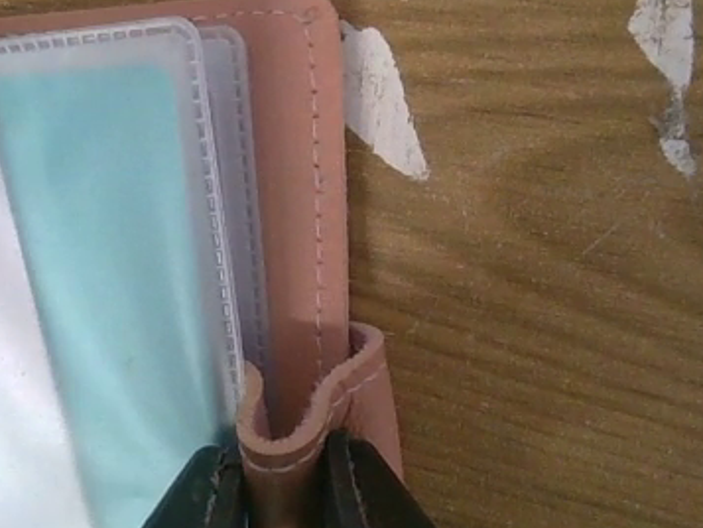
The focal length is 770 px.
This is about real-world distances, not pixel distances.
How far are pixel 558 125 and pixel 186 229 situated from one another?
0.04 metres

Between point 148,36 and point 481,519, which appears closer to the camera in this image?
point 148,36

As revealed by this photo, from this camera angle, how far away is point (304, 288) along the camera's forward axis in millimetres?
95

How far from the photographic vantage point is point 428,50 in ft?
0.30

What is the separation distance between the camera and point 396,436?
0.329ft

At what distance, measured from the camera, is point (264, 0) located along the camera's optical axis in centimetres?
9.2

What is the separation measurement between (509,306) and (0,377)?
2.60 inches

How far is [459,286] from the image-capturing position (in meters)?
0.10

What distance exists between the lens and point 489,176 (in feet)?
0.30

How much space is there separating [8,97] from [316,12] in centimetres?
3.8

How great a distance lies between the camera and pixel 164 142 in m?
0.08

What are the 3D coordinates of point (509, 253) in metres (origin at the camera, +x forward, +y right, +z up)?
(0.094, 0.019, 0.001)

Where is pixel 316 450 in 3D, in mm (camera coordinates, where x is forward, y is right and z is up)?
(85, -4, -20)

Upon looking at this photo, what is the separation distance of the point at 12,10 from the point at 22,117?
2.4 centimetres

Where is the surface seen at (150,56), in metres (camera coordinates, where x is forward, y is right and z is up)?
(0.082, -0.022, 0.023)

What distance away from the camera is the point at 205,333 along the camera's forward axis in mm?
89

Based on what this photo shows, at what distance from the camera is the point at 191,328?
8.9 centimetres

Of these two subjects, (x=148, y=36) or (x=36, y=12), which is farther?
(x=36, y=12)

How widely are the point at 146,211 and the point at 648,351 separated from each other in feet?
0.20

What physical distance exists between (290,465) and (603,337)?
0.04 m
